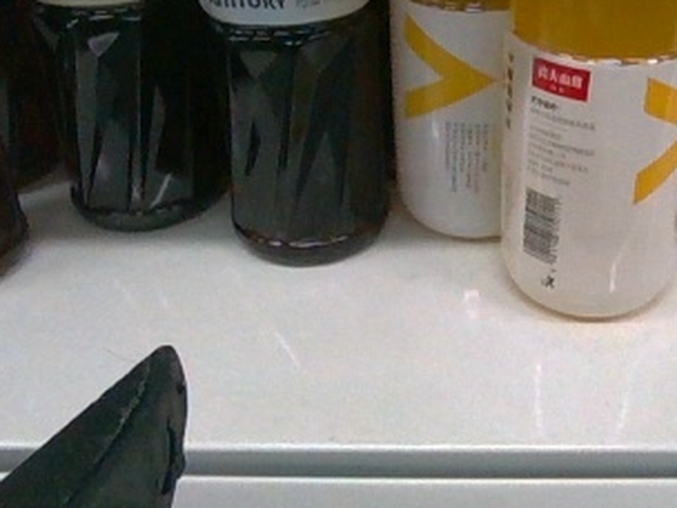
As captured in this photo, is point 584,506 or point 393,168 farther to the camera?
point 393,168

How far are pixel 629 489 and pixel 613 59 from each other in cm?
13.1

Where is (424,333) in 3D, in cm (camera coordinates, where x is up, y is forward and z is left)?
(-2.8, 32.1, -3.1)

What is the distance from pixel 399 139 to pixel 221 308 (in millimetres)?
93

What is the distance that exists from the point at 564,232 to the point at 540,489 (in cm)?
8.2

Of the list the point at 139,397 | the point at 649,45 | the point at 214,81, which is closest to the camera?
the point at 139,397

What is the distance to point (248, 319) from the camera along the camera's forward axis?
1.103 feet

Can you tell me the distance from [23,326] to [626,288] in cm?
21.8

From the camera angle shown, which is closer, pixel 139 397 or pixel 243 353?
pixel 139 397

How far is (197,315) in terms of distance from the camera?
34.1 cm

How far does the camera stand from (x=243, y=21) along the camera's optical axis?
0.302 m

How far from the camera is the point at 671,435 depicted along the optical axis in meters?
0.274

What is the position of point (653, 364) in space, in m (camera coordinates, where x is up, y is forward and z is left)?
(-0.038, 0.298, -0.108)

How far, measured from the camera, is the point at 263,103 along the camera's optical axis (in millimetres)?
321

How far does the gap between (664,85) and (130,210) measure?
0.223 meters

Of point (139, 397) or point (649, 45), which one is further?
point (649, 45)

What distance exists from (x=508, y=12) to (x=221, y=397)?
0.163 m

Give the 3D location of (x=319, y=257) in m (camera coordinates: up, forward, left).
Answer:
(-0.001, 0.355, 0.007)

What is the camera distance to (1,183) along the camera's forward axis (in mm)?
359

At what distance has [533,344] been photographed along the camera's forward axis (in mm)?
312

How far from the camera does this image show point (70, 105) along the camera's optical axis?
0.358 meters

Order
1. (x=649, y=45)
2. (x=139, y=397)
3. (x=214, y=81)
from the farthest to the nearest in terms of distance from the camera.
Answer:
1. (x=214, y=81)
2. (x=649, y=45)
3. (x=139, y=397)

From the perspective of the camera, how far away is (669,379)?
0.292m
